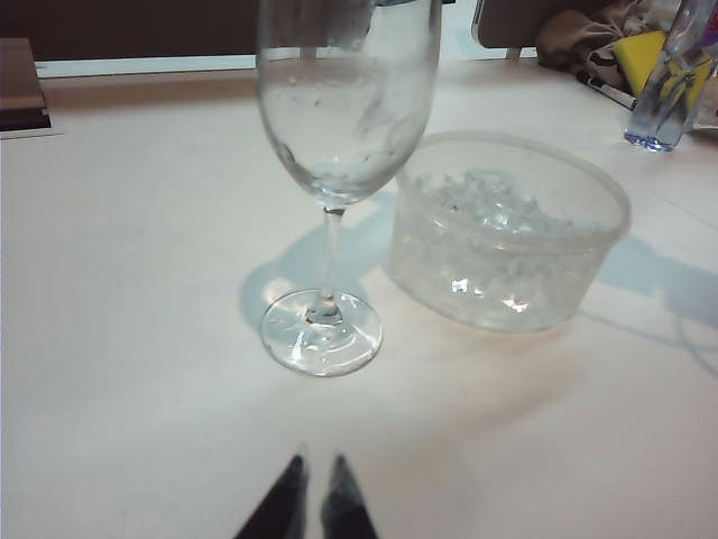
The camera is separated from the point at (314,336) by 296 mm.
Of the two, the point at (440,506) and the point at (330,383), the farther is the point at (330,383).
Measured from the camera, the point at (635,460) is 263 mm away.
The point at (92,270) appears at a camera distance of 324 mm.
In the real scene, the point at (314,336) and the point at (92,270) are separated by 151 mm, point to point.
